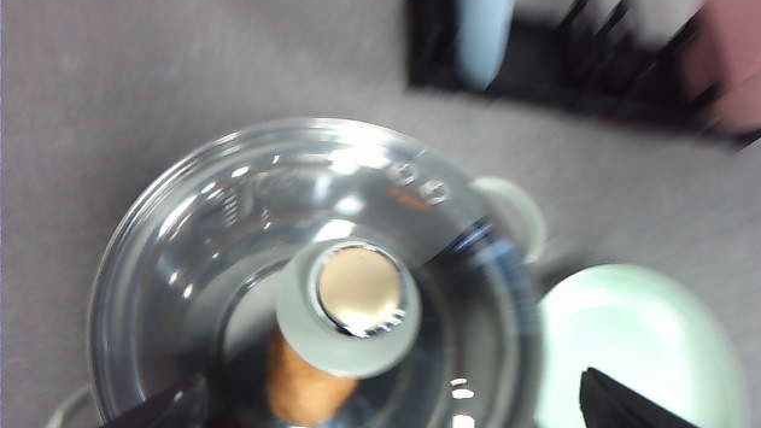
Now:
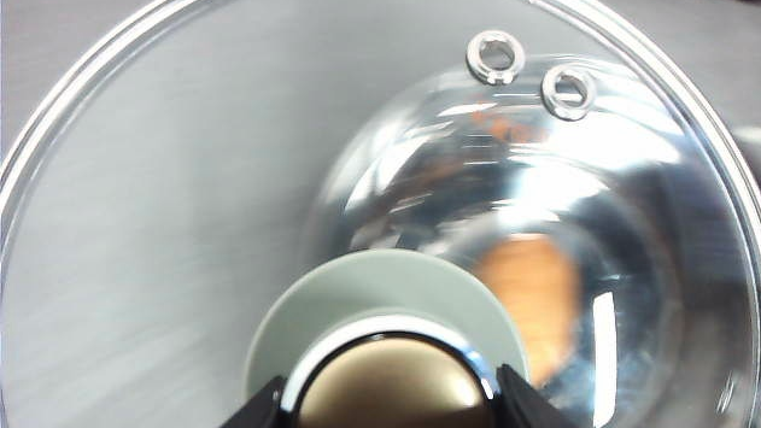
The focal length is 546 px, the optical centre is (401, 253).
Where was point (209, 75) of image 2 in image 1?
out of view
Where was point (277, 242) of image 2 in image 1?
[63, 323]
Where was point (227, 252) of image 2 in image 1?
[4, 338]
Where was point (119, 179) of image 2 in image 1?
out of view
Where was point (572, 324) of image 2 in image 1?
hidden
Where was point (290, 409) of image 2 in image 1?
moved
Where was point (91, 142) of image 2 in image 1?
out of view
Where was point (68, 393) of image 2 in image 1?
out of view
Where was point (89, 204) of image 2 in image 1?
out of view
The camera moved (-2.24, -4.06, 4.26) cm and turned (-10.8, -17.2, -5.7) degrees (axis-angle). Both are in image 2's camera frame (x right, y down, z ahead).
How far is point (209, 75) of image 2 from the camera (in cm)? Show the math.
In image 1: out of view, so can't triangulate
Depth: about 42.8 cm
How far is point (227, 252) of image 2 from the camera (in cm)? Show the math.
In image 1: (4, 338)
Lens distortion: small
Corrected for the turn = (4, 338) rotated by (10.8, 17.2, 5.7) degrees = (216, 203)
Parallax in y = 203 - 252 = -49 px
Pixels from centre = 203 - 253 = -50 px
Depth = (focal length * move down - pixels from centre * move ahead) / parallax = (546 * (-4.06) - (-50) * 4.26) / (-49) = (-2216.76 - (-213)) / (-49) = -2003.76 / (-49) = 40.9 cm
